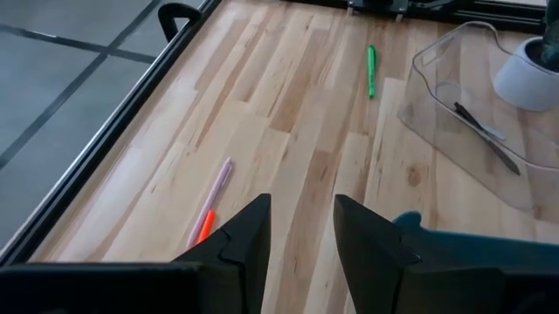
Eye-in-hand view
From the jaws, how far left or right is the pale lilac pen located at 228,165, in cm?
9.2 centimeters left
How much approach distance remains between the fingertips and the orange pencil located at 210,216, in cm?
about 23.5 centimeters
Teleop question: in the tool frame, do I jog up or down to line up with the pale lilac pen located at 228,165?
down
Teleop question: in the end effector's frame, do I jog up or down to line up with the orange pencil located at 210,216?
down
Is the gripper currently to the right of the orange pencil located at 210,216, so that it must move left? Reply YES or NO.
YES
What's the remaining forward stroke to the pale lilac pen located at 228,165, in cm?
about 30.7 centimeters
